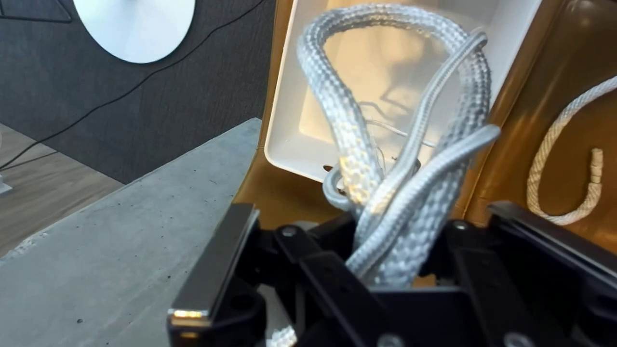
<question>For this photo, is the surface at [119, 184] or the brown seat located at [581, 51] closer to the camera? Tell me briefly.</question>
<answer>The brown seat located at [581, 51] is in front.</answer>
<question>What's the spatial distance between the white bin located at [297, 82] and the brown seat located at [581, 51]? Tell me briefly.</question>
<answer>Around 44.5 cm.</answer>
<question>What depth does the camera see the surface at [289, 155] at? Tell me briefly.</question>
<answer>About 62.4 cm from the camera.</answer>
